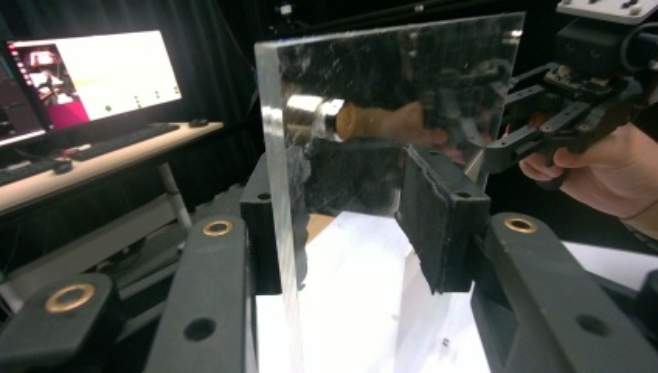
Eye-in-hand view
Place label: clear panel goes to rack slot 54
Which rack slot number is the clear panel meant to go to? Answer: Slot 54
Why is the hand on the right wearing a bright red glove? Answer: The hand on the right isn't wearing a red glove; it is bare.
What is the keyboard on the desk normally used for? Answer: Typing on a computer
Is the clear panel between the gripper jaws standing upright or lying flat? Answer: Standing upright
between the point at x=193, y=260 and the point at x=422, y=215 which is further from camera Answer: point at x=422, y=215
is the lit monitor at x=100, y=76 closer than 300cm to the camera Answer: Yep
